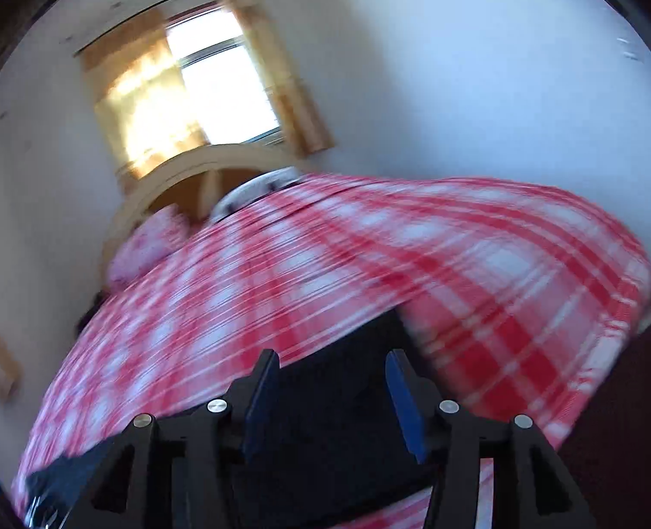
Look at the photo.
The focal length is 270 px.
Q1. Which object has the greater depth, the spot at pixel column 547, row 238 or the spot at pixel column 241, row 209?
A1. spot at pixel column 241, row 209

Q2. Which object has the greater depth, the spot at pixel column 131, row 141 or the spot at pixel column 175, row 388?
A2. spot at pixel column 131, row 141

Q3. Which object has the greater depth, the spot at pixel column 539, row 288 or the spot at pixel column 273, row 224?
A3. spot at pixel column 273, row 224

